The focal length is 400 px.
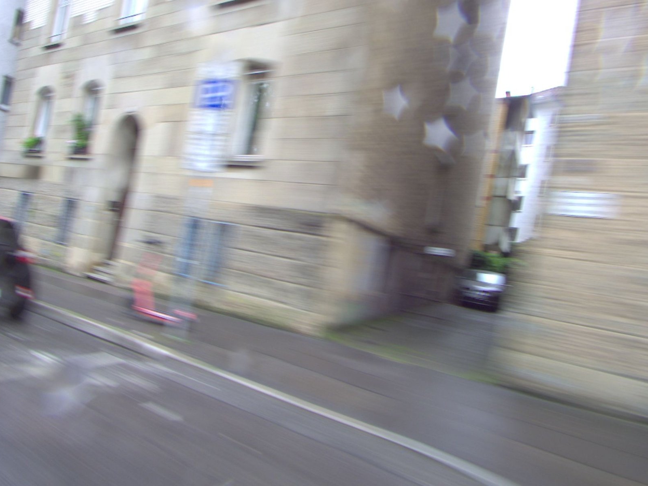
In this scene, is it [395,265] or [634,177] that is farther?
[395,265]

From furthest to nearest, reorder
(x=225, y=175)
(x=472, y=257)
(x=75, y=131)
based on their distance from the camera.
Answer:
(x=472, y=257) > (x=75, y=131) > (x=225, y=175)

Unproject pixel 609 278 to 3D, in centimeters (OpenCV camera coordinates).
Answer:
(334, 40, 485)

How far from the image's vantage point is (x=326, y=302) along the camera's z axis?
6.84m

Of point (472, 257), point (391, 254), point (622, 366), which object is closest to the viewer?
point (622, 366)

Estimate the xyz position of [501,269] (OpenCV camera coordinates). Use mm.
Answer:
(9205, 1356, 21235)

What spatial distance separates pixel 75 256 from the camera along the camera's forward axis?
32.9 ft

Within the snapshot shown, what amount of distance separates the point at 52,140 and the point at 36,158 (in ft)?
2.70

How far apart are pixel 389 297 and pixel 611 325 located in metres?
5.22

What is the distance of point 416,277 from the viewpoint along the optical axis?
37.5 ft

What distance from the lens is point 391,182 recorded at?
8.93m

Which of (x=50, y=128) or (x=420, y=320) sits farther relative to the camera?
(x=50, y=128)

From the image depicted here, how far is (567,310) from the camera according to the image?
4.98 metres

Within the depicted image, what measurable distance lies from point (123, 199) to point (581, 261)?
1010cm

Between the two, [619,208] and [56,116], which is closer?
[619,208]

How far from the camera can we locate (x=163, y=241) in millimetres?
8540

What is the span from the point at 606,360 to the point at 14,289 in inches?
300

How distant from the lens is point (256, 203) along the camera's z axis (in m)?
7.49

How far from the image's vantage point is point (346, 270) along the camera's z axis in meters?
7.35

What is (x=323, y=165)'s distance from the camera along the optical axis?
22.6 feet

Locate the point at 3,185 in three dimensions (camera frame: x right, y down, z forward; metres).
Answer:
(-10.52, -1.81, 12.63)

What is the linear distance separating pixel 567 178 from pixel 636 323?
179 centimetres

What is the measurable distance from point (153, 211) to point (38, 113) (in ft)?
23.1
